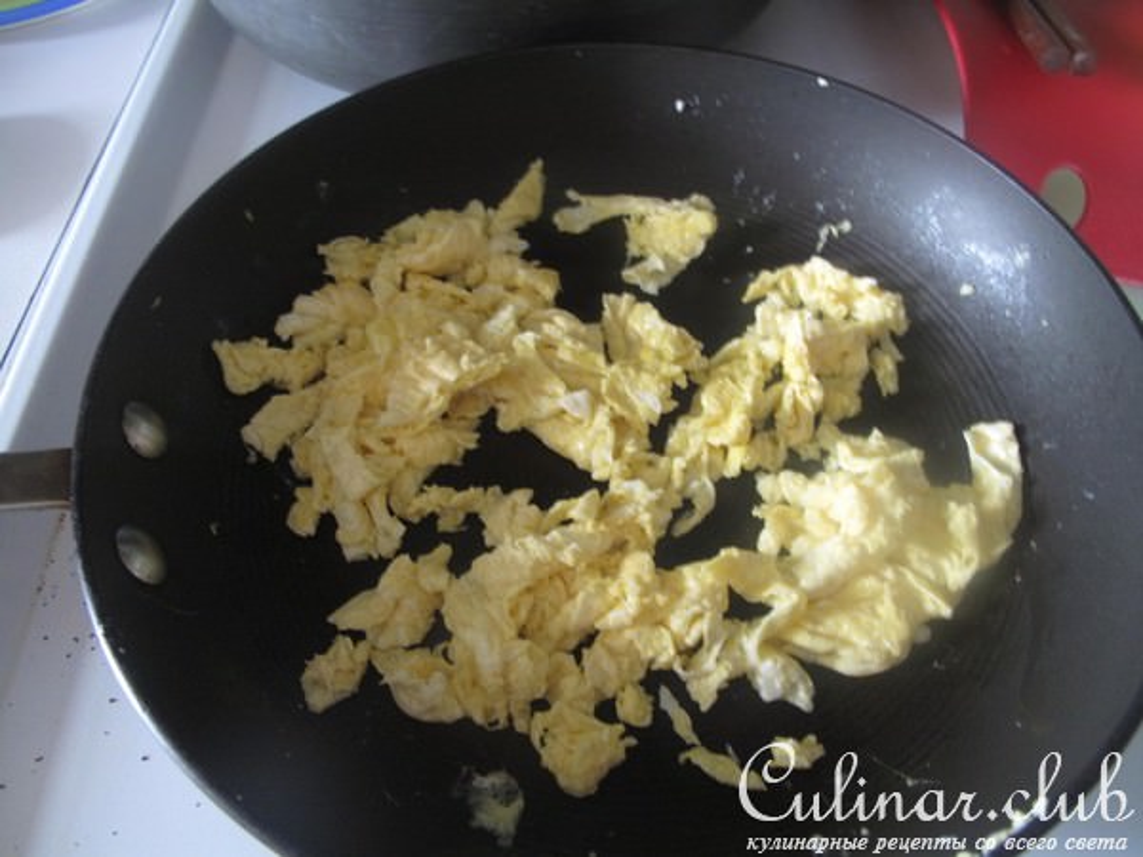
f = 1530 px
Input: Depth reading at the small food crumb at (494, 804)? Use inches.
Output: ~13.9 in
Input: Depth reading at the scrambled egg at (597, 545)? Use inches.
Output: ~15.1 in
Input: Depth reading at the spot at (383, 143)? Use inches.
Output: ~17.2 in
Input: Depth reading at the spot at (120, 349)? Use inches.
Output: ~15.0 in
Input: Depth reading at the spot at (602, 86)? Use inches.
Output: ~17.1 in
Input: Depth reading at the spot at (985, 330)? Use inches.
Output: ~16.3 in
